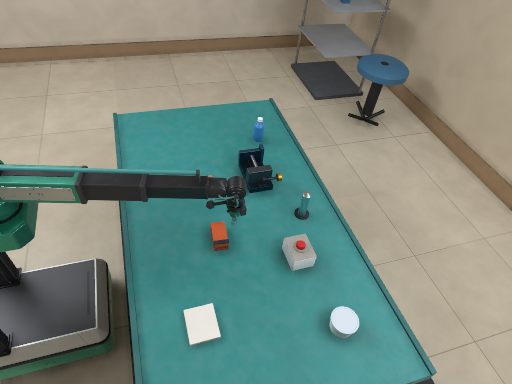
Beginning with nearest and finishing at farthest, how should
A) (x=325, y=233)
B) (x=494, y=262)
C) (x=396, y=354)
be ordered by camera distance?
1. (x=396, y=354)
2. (x=325, y=233)
3. (x=494, y=262)

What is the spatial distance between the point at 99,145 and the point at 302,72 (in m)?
2.268

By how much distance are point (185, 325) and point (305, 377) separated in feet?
1.350

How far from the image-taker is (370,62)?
3141 millimetres

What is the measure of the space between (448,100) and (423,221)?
130.5 centimetres

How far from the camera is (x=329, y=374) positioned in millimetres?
1138

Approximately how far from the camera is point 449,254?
8.260 feet

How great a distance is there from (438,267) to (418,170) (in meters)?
0.973

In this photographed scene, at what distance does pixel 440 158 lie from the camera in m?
3.251

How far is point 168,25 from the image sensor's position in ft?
12.937

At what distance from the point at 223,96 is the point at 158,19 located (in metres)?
1.146

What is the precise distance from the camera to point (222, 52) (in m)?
4.275

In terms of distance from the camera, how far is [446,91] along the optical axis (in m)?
3.320

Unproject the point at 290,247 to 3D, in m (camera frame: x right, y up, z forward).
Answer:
(0.129, -0.208, 1.376)

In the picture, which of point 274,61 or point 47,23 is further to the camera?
point 274,61

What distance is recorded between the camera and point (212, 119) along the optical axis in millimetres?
2002

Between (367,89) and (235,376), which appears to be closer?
(235,376)

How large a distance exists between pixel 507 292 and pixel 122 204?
2384mm

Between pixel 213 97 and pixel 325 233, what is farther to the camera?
pixel 213 97

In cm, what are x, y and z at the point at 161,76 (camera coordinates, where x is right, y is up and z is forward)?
(-97.4, 119.0, 378.9)

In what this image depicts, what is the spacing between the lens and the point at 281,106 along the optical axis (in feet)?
11.812

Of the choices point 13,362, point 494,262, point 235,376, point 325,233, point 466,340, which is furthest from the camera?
point 494,262

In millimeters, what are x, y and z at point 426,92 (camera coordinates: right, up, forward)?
(1646, 961, 3550)
